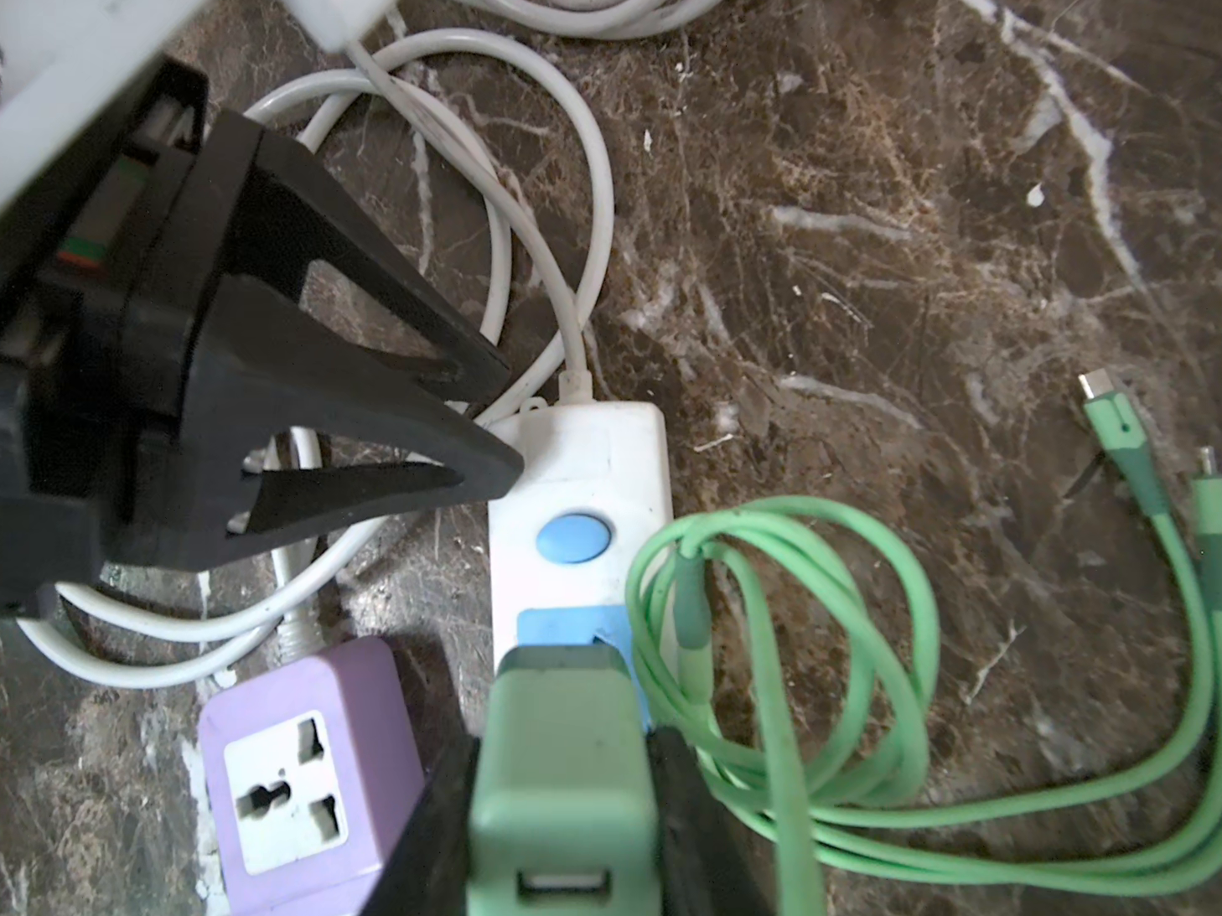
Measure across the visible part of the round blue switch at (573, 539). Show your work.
True span ≈ 2.0 cm
Opposite edges: (536, 539), (610, 539)
Span in pixels = 610 − 536 = 74 px
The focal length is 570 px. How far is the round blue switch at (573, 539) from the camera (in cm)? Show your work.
Depth = focal length × true span ÷ span in pixels = 570 × 2.0 ÷ 74 = 15.4 cm
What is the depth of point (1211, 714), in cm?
14.4
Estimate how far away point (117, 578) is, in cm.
21.7
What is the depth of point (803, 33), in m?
0.194
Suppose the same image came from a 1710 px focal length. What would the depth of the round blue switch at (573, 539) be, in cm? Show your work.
Depth = focal length × true span ÷ span in pixels = 1710 × 2.0 ÷ 74 = 46.2 cm
